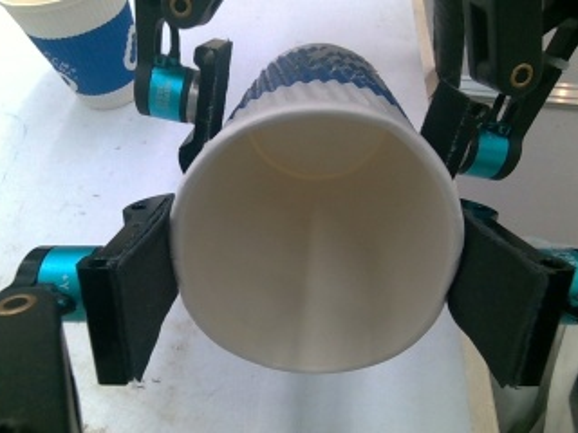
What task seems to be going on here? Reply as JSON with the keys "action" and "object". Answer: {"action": "grasping", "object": "paper cup"}
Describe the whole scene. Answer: A white paper cup with a blue ridged sleeve lies with its open mouth facing the camera, surrounded by black gripper fingers with teal joints. Another blue and white cup is partly visible at the top left. Beneath them is a whitish surface with some smudges.
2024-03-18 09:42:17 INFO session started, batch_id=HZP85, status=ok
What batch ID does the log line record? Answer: The log line records the batch ID HZP85.
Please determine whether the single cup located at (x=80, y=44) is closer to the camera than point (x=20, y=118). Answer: yes
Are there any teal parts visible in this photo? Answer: Yes, there are shiny teal parts on the black gripper fingers.
